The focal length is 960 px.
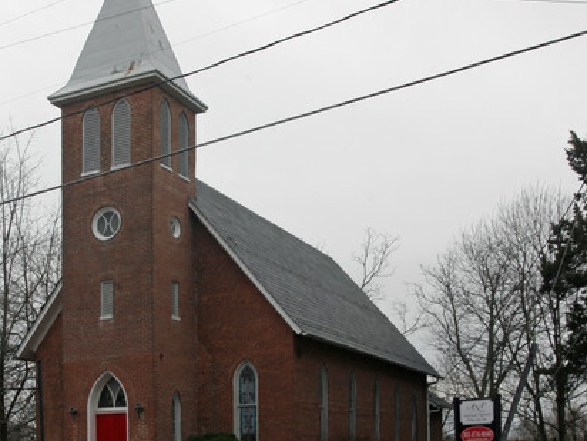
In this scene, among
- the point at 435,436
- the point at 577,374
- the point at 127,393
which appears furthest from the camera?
the point at 435,436

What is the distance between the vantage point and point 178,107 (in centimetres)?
2626

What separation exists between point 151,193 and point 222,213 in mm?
5046

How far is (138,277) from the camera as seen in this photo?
948 inches

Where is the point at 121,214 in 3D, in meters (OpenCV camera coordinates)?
(-4.43, -0.15, 24.60)

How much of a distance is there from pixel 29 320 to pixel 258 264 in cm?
1170

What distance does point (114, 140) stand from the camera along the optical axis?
25012 mm

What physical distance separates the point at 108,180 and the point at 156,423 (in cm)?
633

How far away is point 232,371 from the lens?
25.4m

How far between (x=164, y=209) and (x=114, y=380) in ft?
15.1

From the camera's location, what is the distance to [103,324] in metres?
24.4

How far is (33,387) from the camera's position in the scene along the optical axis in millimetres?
33869

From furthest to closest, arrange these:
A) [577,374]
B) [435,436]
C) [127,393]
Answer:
[435,436] → [577,374] → [127,393]

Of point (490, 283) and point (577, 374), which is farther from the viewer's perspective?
point (490, 283)

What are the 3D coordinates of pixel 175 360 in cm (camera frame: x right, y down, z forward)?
(-305, 362, 2481)

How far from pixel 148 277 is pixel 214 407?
414 centimetres

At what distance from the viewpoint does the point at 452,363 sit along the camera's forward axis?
149ft

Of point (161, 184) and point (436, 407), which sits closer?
point (161, 184)

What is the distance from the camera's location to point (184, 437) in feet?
81.3

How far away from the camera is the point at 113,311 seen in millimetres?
24422

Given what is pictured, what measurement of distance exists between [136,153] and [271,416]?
7.60 metres

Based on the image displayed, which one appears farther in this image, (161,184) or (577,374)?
(577,374)

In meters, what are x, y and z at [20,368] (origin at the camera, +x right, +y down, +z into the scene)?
(-9.77, 5.31, 33.84)
